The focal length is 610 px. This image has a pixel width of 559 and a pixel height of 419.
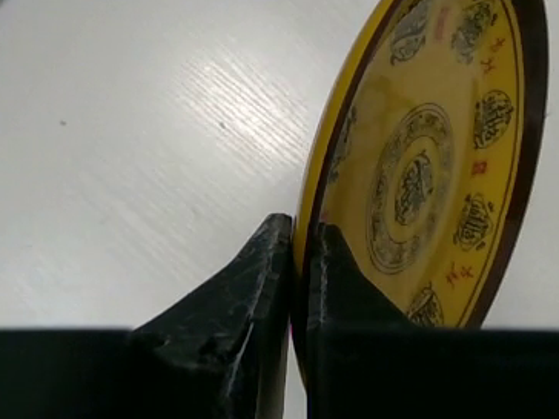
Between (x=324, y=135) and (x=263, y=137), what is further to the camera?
(x=263, y=137)

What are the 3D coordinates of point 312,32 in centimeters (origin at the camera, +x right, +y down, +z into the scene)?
(2.1, -10.9, 36.6)

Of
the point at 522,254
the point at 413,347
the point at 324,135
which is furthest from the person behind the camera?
the point at 522,254

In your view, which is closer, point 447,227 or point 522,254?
point 447,227

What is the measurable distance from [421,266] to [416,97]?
0.203 feet

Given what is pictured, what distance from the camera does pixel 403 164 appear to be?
7.01 inches

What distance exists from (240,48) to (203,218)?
4.21 inches

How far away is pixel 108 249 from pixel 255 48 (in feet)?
0.500

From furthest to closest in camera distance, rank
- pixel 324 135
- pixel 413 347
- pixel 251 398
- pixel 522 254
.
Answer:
pixel 522 254 → pixel 324 135 → pixel 251 398 → pixel 413 347

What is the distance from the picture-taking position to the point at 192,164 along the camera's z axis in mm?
373

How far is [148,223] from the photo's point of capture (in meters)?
0.376

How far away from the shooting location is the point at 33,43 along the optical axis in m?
0.375

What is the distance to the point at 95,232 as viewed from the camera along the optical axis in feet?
1.241

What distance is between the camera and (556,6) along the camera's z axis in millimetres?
357

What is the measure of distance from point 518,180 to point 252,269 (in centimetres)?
14.3

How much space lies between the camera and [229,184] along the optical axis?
37.3cm

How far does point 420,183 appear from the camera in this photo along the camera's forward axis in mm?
190

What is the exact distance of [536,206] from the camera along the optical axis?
0.363 meters

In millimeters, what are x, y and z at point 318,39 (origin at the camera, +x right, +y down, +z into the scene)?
(24, -105, 366)

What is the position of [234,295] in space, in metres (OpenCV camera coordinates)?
(-0.007, 0.013, 0.097)

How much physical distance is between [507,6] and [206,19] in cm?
22.8

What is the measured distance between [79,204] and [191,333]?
31.8 centimetres

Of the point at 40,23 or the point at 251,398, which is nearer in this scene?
the point at 251,398
